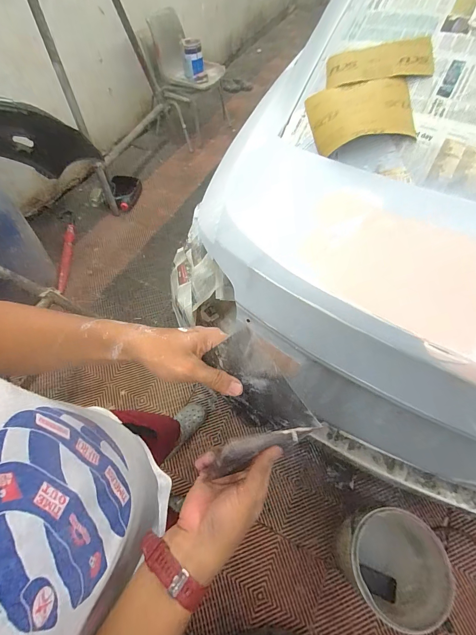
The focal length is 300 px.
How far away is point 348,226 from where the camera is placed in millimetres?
549

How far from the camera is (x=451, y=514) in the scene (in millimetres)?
1233

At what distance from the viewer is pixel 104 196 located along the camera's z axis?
2.176 meters

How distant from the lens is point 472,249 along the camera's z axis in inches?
20.93

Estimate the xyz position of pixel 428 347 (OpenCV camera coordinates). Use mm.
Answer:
(278, 43, 433)

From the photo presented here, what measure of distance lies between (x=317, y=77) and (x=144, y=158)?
7.004 ft

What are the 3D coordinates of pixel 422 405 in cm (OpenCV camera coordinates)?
(30.3, 14.5, 48.8)

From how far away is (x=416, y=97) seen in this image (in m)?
0.647

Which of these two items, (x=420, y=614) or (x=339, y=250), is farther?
(x=420, y=614)

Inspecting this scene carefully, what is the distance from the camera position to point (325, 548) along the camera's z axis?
3.897 feet

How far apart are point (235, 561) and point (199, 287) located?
115.2 centimetres

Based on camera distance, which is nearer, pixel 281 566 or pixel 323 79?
pixel 323 79

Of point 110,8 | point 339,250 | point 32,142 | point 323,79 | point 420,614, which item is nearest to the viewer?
point 339,250

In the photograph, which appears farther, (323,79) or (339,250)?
(323,79)

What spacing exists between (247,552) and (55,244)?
6.881 ft

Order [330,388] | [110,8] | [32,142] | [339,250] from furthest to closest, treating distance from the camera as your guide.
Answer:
1. [110,8]
2. [32,142]
3. [330,388]
4. [339,250]

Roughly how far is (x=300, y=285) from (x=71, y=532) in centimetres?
42.9

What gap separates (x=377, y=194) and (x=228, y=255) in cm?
32.3

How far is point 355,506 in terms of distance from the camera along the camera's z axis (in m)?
1.236

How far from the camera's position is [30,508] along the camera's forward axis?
24.0cm

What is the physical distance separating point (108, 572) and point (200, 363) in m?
0.233

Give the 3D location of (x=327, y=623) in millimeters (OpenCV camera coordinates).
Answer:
(325, 1117, 1084)

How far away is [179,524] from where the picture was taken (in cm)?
33.1
